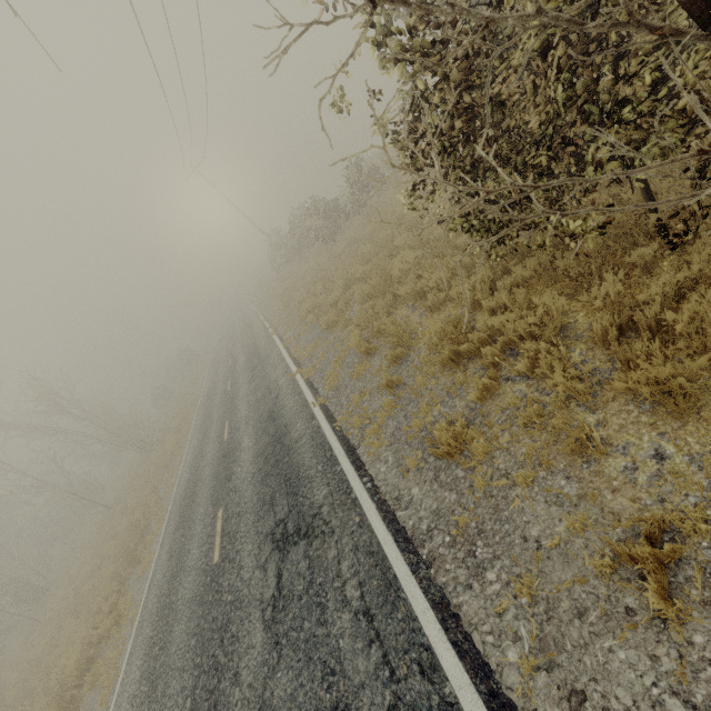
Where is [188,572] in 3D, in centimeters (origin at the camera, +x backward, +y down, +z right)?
(-833, 509, -392)

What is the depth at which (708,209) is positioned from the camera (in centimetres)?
364

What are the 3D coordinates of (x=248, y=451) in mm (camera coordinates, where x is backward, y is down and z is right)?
(-10336, 2794, -3117)

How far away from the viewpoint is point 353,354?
9539 millimetres

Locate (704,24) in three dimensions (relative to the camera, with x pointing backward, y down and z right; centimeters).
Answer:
(-164, -152, 161)

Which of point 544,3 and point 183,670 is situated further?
point 183,670

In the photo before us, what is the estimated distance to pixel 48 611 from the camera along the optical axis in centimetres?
1873

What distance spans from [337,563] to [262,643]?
5.09 ft

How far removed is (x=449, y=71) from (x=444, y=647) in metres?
5.79

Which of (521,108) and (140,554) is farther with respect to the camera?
(140,554)

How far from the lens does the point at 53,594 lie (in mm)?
21453

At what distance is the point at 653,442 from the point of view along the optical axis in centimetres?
316

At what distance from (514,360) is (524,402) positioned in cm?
80

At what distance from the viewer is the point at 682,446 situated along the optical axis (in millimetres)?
2994

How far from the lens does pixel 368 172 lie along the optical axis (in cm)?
1956

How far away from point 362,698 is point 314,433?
191 inches

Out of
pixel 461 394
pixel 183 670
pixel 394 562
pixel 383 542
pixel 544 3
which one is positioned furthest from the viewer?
pixel 183 670

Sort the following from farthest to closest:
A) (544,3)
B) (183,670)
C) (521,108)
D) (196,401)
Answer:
(196,401), (183,670), (521,108), (544,3)

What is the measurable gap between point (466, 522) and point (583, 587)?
1297 millimetres

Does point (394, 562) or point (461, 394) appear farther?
point (461, 394)

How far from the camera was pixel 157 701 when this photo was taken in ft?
19.9

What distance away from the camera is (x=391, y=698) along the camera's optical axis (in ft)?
10.9

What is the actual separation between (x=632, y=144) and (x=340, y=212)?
72.5ft
